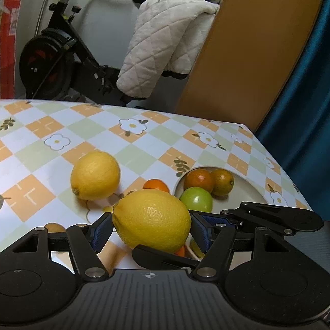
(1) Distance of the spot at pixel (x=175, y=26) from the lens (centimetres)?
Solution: It's 57.3 cm away.
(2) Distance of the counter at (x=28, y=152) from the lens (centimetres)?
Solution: It's 23.3 cm away.
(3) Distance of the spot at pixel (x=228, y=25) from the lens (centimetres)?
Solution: It's 44.9 cm away.
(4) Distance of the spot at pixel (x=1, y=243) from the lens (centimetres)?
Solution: It's 13.4 cm away.
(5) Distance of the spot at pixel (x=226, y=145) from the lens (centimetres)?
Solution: It's 45.5 cm away.
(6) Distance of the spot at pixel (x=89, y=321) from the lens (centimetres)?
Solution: It's 3.3 cm away.
